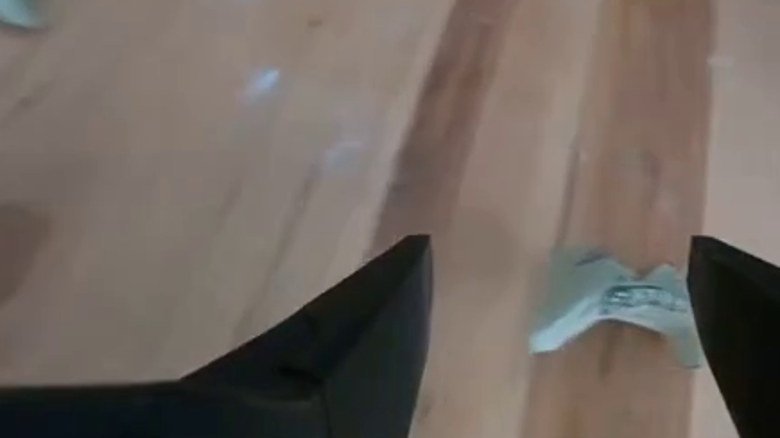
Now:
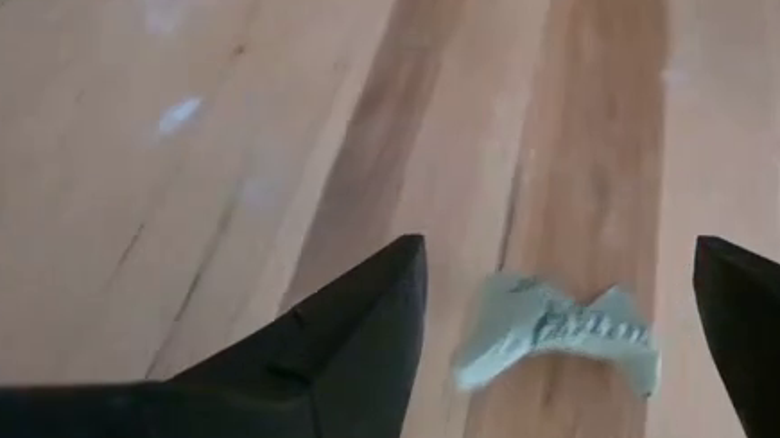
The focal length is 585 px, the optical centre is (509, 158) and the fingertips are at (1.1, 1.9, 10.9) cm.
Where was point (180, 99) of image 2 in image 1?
[261, 70]
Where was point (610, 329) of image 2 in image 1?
[665, 302]
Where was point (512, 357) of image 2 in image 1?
[578, 325]
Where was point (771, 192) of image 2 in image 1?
out of view
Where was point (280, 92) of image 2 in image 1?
[354, 65]
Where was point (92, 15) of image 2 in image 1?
out of view
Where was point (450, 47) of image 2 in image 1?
[512, 25]
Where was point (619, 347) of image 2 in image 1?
[670, 320]
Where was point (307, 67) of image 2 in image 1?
[377, 41]
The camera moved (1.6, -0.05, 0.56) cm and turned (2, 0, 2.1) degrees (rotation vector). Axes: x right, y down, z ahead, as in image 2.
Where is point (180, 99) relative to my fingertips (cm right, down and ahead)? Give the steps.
Same point in image 1: (261, 70)
Lens distortion: small
With the camera's turn undone = (261, 70) rotated by (-2, 0, -2.1) degrees = (259, 100)
Shift in x = 259 − 180 = 79 px
Pixels from centre = 259 − 509 = -250 px
Depth = (focal length × move right − pixels from centre × move ahead) ÷ shift = (585 × 1.6 − (-250) × 0.56) ÷ 79 = (936 − (-140)) ÷ 79 = 1076 ÷ 79 = 13.6 cm
Right of the camera = (x − centre x) × depth ÷ focal length = (180 − 509) × 13.6 ÷ 585 = -7.6 cm
Down from the camera = (y − centre y) × depth ÷ focal length = (99 − 158) × 13.6 ÷ 585 = -1.4 cm
From the fingertips = (right, down, depth) − fingertips = (-7.6, -1.4, 13.6) − (1.1, 1.9, 10.9) = (-8.7, -3.3, 2.7) cm
Would closing now pinch that exact spot? no
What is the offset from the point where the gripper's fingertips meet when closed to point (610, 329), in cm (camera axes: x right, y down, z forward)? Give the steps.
Same point in image 1: (665, 302)
Lens distortion: small
With the camera's turn undone = (665, 302) rotated by (-2, 0, -2.1) degrees = (672, 318)
Shift in x = 672 − 610 = 62 px
Pixels from centre = 672 − 509 = 163 px
Depth = (focal length × move right − pixels from centre × move ahead) ÷ shift = (585 × 1.6 − 163 × 0.56) ÷ 62 = (936 − 91.28) ÷ 62 = 844.72 ÷ 62 = 13.6 cm
Right of the camera = (x − centre x) × depth ÷ focal length = (610 − 509) × 13.6 ÷ 585 = 2.3 cm
Down from the camera = (y − centre y) × depth ÷ focal length = (329 − 158) × 13.6 ÷ 585 = 4.0 cm
From the fingertips = (right, down, depth) − fingertips = (2.3, 4.0, 13.6) − (1.1, 1.9, 10.9) = (1.2, 2.1, 2.7) cm
Would closing now pinch that exact spot? no
